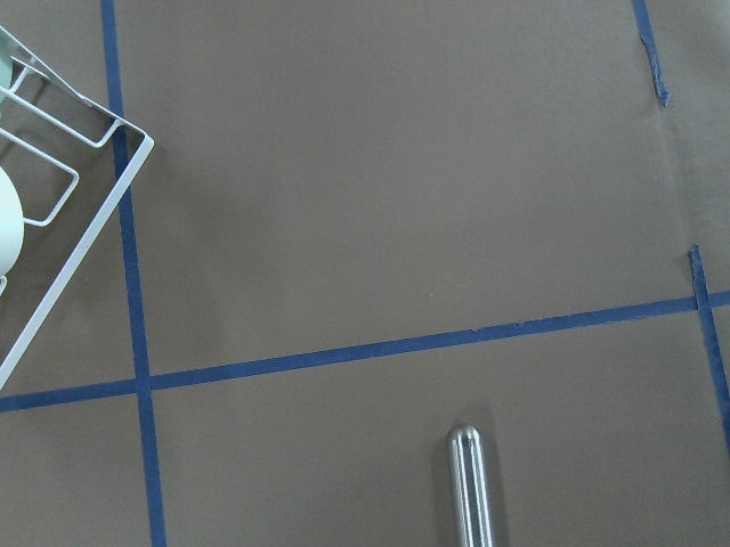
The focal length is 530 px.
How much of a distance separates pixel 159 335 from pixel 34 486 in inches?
5.12

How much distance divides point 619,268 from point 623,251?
0.042ft

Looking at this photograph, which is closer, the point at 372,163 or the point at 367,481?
the point at 367,481

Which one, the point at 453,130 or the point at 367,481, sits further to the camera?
the point at 453,130

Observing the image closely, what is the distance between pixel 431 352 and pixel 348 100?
0.19m

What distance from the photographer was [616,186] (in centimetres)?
38.8

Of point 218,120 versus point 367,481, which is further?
point 218,120

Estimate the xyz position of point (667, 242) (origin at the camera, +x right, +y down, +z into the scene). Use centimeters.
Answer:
(21.9, -2.5, 38.4)

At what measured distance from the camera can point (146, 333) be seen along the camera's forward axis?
0.37 m

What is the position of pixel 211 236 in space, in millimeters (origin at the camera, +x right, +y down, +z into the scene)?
(-110, -29, 380)

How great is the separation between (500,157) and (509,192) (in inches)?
1.04

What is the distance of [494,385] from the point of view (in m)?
0.37

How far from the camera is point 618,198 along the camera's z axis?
387mm

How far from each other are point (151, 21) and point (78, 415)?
292 millimetres

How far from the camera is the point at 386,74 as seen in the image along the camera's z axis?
1.296 feet

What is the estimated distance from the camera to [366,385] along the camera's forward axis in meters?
0.37

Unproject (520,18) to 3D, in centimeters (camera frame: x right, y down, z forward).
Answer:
(11.7, -19.6, 40.1)

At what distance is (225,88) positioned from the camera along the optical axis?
1.286ft

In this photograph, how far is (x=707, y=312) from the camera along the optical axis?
1.245 feet

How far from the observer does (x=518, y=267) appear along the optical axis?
38.1cm

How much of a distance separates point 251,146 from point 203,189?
0.154ft
